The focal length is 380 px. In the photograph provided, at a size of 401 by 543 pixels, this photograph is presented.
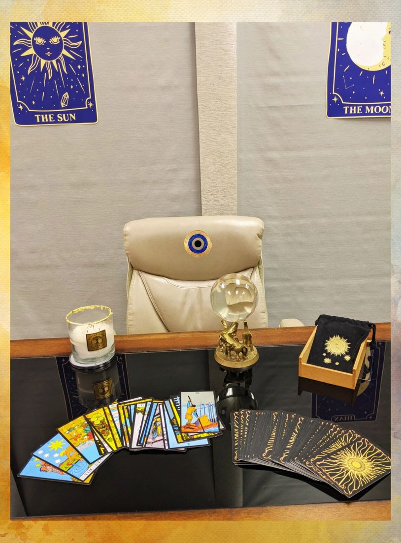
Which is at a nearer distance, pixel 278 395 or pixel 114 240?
pixel 278 395

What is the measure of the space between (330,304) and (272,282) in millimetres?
410

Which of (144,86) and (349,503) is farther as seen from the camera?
(144,86)

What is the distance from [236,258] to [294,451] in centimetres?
97

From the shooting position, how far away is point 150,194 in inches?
90.1

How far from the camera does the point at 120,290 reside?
7.88 feet

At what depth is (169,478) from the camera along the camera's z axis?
798mm

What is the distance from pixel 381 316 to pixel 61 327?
2078 mm

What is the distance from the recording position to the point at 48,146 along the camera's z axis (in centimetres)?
222

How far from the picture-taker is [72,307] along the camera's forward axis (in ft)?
7.95

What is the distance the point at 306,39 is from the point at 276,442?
6.99ft

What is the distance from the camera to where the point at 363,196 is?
2348 millimetres

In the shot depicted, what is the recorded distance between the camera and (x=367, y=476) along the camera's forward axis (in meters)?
0.78

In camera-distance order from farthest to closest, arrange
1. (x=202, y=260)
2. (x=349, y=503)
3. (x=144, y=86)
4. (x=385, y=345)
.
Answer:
1. (x=144, y=86)
2. (x=202, y=260)
3. (x=385, y=345)
4. (x=349, y=503)

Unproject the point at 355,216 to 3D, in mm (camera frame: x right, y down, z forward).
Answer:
(957, -342, 2371)

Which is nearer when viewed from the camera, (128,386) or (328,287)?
(128,386)

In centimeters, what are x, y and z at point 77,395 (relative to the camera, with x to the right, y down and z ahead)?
(-34, 35, 107)

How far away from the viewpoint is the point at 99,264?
2.36 m

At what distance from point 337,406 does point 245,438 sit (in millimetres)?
289

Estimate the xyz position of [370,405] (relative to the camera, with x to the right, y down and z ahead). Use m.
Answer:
(0.45, 0.35, 1.01)

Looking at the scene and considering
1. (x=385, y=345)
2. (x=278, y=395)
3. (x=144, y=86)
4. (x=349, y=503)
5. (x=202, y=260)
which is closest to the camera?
(x=349, y=503)

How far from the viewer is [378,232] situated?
2.40 meters

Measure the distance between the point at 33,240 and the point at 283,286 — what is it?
156 cm
